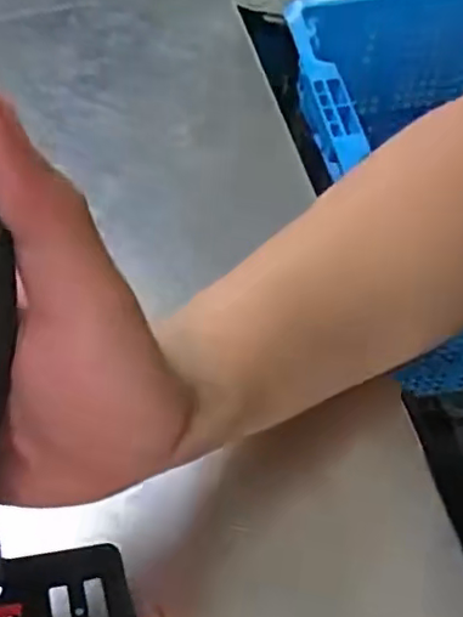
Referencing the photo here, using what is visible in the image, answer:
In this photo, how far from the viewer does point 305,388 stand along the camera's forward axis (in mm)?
279

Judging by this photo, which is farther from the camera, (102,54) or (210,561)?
(102,54)

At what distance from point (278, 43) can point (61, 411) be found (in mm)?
987

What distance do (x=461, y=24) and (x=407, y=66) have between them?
6.9 cm

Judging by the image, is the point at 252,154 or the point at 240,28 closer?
the point at 252,154

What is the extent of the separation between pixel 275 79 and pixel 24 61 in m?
0.644

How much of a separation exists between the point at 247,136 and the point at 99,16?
173mm

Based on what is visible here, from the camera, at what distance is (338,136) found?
72.1 cm

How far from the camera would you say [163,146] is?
43.2 cm

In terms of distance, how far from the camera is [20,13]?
0.525m

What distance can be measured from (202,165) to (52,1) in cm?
21.2

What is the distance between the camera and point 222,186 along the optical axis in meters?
0.412

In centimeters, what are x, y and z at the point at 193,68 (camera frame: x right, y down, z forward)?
(-2.6, -15.4, 47.6)

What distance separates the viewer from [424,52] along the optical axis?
2.968ft

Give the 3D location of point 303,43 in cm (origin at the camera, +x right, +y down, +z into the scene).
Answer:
(7.5, -28.9, 82.3)

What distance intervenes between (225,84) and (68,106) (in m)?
0.100

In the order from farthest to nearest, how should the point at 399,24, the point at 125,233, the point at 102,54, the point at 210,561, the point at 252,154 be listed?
the point at 399,24 > the point at 102,54 > the point at 252,154 > the point at 125,233 > the point at 210,561

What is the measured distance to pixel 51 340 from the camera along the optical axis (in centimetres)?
17.8

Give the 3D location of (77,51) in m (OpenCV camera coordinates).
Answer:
(-0.107, -0.174, 0.494)

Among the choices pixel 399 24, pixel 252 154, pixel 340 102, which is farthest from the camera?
pixel 399 24

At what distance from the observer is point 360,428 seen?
34.4 centimetres

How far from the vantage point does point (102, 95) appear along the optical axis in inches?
18.17

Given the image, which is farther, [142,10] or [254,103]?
[142,10]
